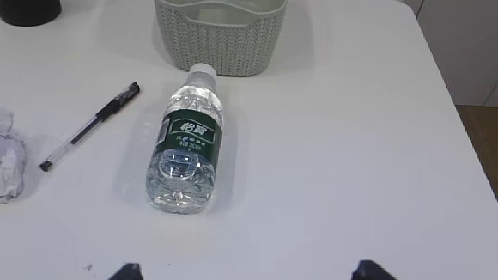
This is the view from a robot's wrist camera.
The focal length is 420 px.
how wide would u say the bottle is
[A] 0.01 meters
[B] 0.06 meters
[C] 0.02 meters
[D] 0.04 meters
-> B
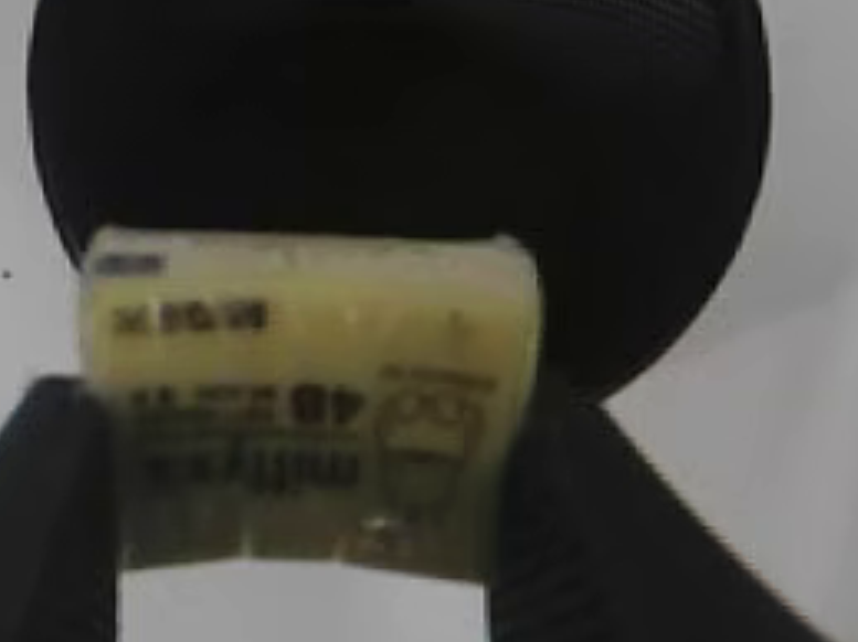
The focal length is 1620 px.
how wide would u say the eraser is
[A] 0.03 meters
[B] 0.08 meters
[C] 0.14 meters
[D] 0.05 meters
-> A
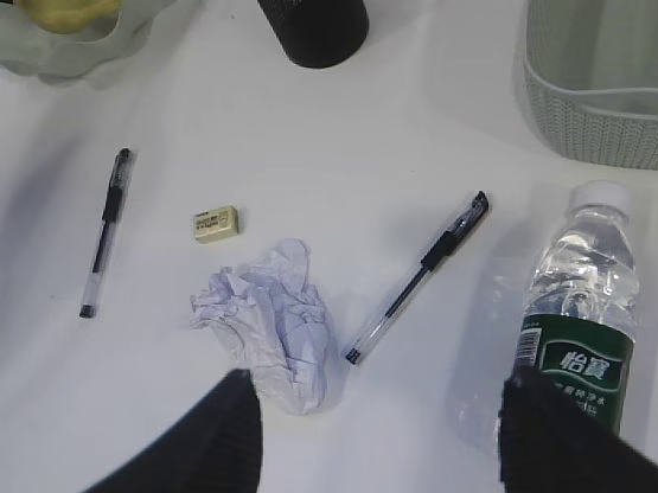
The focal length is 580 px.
how wide would u say the crumpled waste paper is
[A] 0.02 meters
[B] 0.07 meters
[C] 0.04 meters
-> B
